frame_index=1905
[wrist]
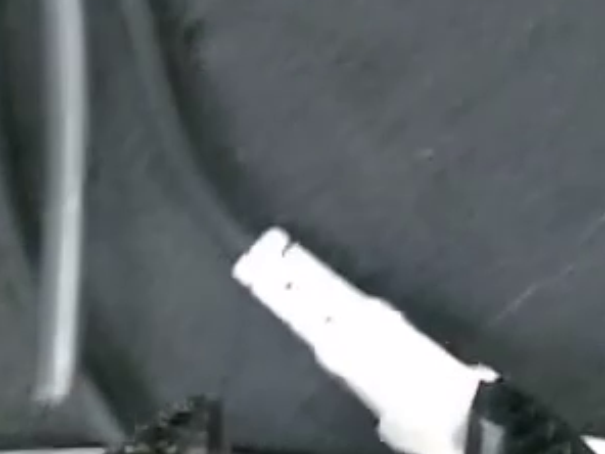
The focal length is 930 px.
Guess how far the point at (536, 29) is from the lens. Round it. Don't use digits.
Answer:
twelve centimetres
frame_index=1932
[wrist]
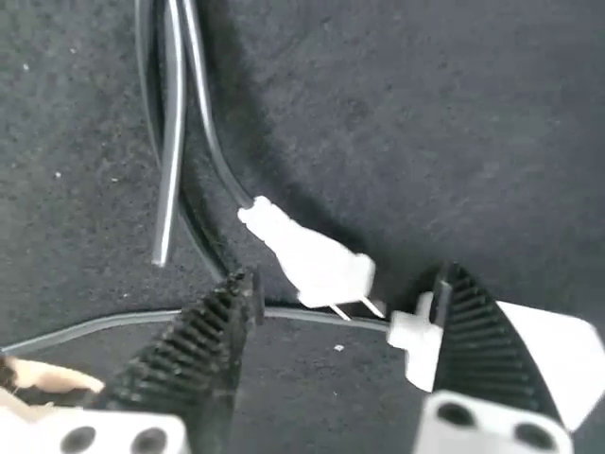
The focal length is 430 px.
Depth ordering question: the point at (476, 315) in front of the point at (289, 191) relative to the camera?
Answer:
yes
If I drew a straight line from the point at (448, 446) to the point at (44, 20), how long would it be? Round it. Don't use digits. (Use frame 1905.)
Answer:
eight centimetres
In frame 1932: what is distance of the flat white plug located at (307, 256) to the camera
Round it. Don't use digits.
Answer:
twelve centimetres
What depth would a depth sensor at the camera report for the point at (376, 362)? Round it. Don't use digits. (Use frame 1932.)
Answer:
fifteen centimetres
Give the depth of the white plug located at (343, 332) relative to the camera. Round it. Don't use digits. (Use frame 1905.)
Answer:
fourteen centimetres
